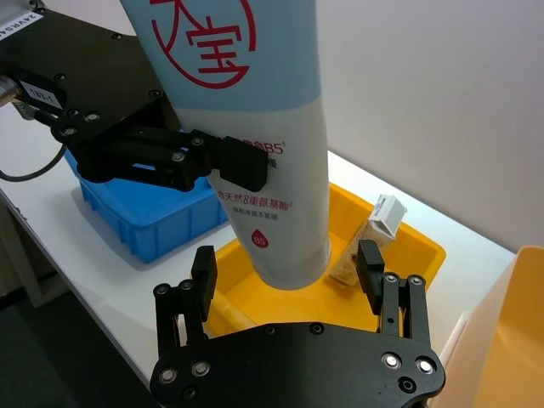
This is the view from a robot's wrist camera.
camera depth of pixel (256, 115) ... 114 millimeters
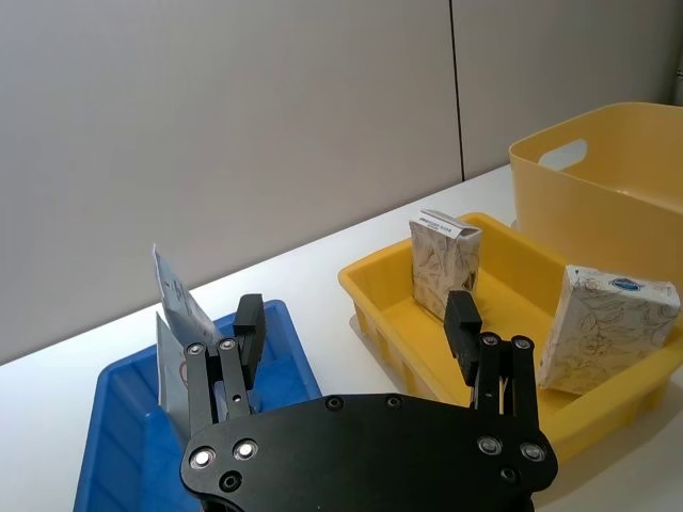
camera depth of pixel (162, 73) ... 437 millimeters
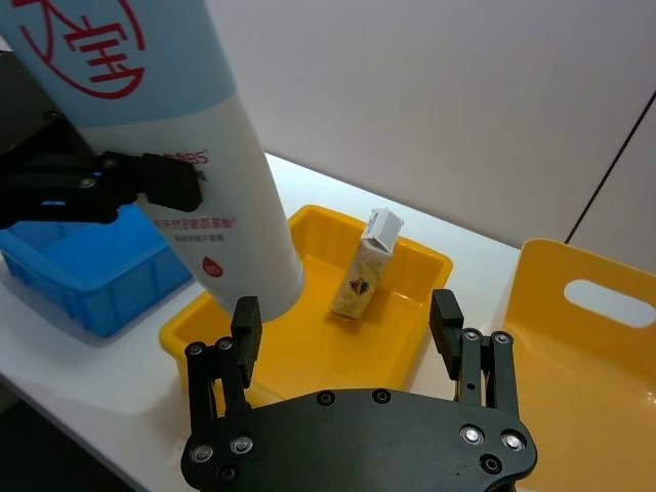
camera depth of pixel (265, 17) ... 579 millimeters
